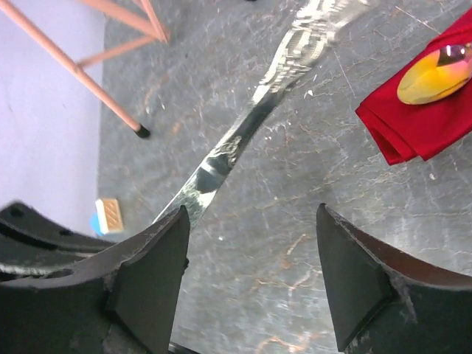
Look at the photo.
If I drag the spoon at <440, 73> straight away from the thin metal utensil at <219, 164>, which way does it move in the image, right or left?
right
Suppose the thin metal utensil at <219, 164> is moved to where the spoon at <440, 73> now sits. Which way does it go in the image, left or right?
right
